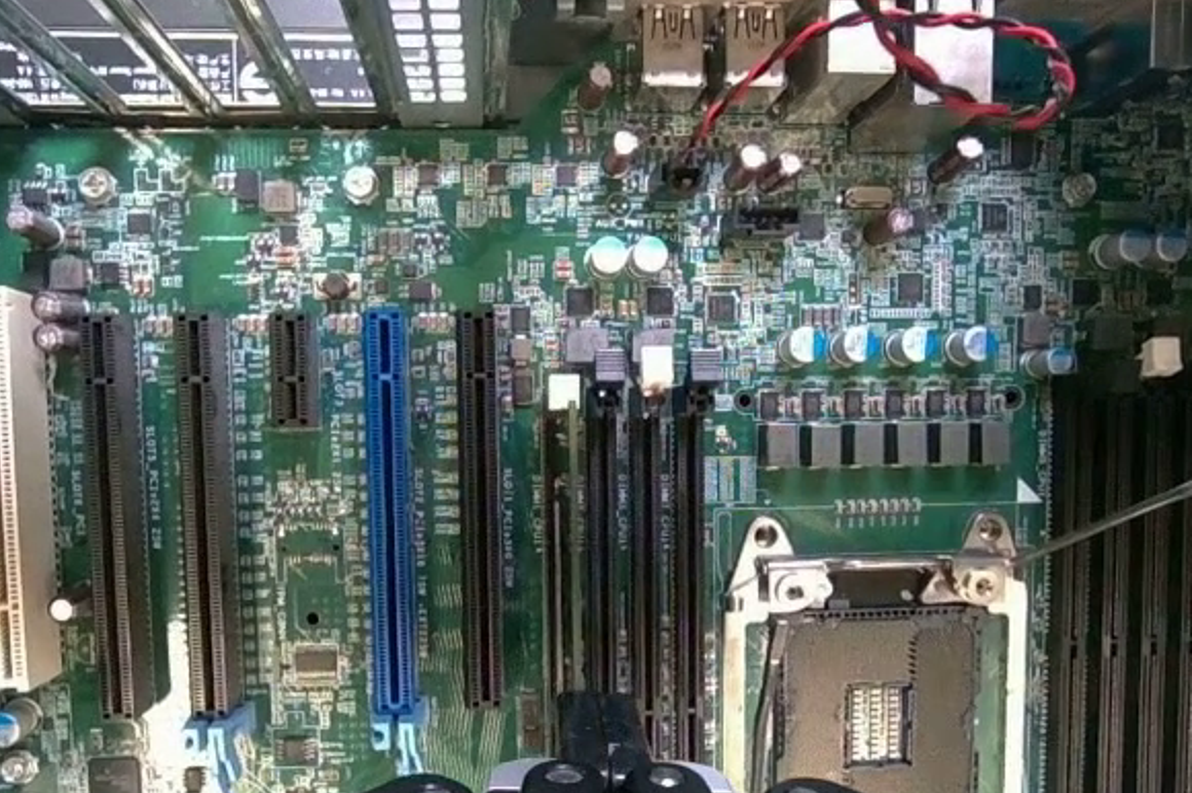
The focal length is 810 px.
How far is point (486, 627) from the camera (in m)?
0.187
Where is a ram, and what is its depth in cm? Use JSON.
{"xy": [564, 545], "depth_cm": 19.0}
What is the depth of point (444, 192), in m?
0.186
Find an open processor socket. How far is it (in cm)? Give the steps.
Position in the image: (878, 699)
Opposite edges: (723, 688), (1027, 683)
Size in the image = sqrt((1027 - 723)**2 + (688 - 683)**2) = 304 px
Actual size ~ 7.8 cm
Distance from the camera = focal length * actual size / size in the image = 810 * 7.8 / 304 = 20.8 cm
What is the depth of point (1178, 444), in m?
0.195
